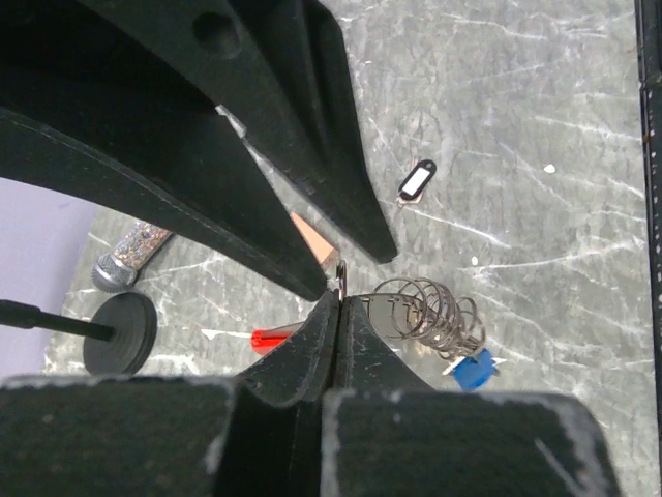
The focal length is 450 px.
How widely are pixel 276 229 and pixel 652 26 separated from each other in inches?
17.24

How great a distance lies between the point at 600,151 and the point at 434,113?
0.17 metres

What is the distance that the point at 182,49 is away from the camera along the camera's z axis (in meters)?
0.09

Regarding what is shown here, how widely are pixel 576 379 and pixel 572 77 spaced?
27.8 centimetres

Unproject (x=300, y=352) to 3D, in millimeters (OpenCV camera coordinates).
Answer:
(-6, 22, 95)

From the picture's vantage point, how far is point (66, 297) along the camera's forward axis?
2.155 feet

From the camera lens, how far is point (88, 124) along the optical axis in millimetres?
109

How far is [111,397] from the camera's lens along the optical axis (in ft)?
0.11

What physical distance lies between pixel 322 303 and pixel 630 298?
299 millimetres

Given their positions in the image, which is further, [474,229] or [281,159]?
[474,229]

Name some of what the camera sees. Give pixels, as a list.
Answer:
- blue-tagged key (474, 367)
- silvery wire coil (432, 312)
- red clip (271, 335)

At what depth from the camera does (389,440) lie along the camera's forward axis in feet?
0.10

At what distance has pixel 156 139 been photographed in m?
0.12

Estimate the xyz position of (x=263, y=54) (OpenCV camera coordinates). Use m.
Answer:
(-0.014, -0.041, 0.095)

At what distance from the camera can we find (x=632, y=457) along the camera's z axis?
288 mm

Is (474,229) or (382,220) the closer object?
(382,220)

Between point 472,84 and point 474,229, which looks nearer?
point 474,229

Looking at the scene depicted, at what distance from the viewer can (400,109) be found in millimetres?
491
